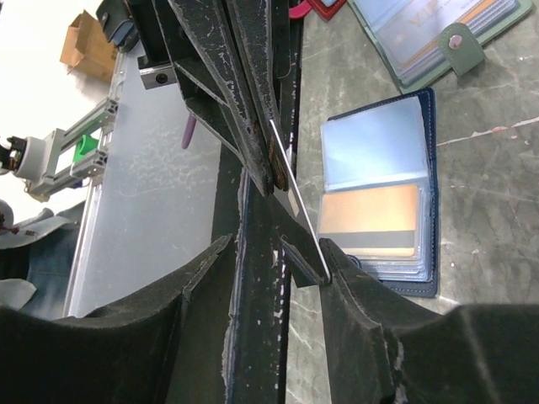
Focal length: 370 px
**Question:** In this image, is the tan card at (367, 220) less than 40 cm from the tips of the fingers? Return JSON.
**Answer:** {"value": true}

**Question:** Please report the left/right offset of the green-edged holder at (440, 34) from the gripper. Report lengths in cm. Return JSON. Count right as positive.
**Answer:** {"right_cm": 11.3}

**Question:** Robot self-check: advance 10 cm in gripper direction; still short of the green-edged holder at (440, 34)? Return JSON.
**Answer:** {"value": true}

